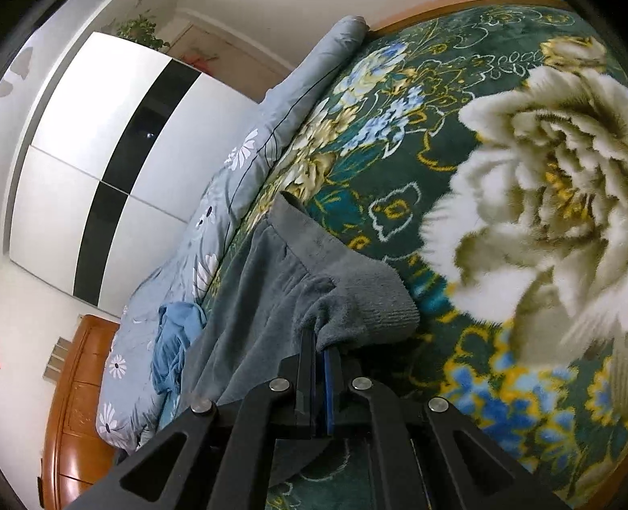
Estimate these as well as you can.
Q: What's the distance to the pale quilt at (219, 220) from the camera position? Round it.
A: 52cm
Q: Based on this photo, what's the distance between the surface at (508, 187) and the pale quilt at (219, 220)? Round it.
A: 52cm
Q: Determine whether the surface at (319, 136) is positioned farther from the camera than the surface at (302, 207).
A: yes
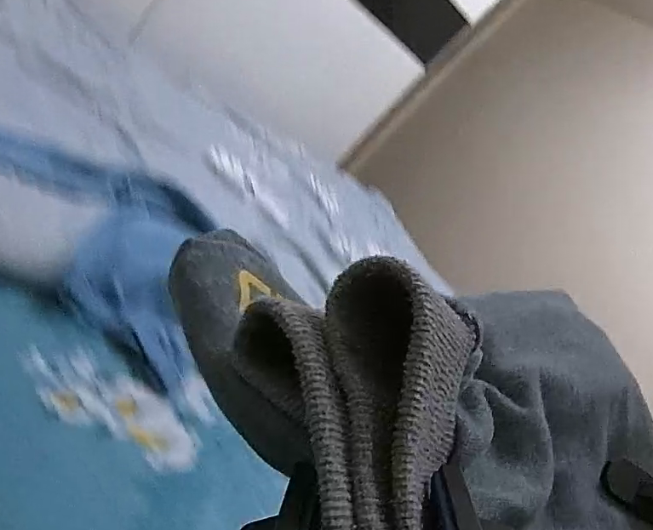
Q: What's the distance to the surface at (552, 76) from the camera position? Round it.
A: 296cm
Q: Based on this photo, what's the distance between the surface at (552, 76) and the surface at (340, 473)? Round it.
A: 343cm
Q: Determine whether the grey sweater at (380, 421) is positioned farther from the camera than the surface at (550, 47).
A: no
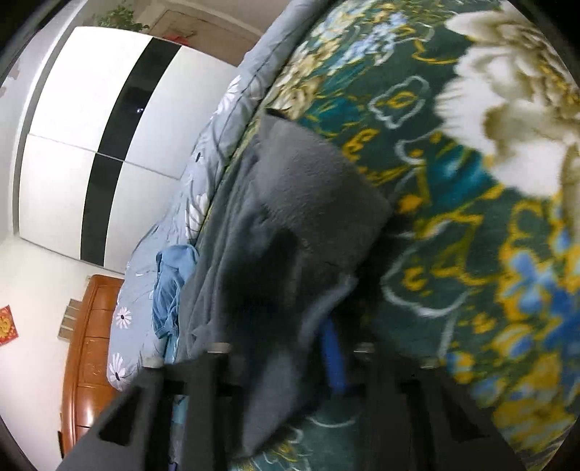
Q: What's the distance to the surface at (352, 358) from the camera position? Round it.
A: 7cm
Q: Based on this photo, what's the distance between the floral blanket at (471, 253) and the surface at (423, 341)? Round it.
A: 5cm
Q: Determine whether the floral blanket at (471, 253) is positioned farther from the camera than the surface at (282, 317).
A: no
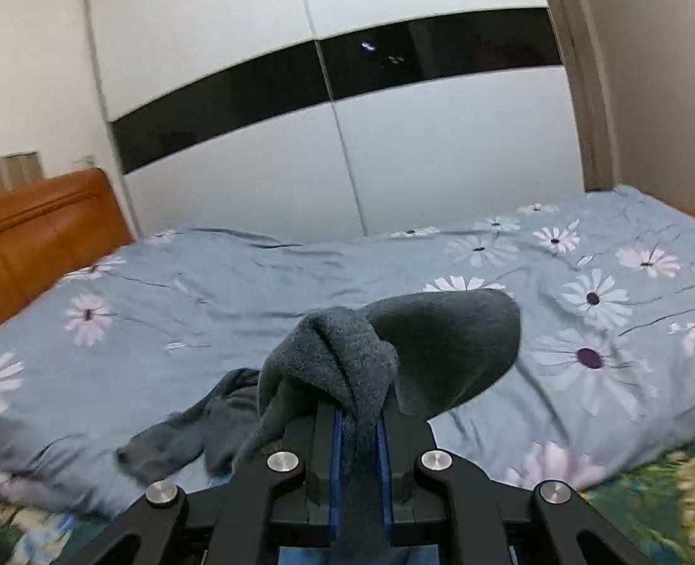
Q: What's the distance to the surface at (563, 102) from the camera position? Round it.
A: 137cm
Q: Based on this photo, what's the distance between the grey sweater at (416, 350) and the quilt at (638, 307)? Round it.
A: 59cm
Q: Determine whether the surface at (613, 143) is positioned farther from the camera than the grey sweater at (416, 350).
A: yes
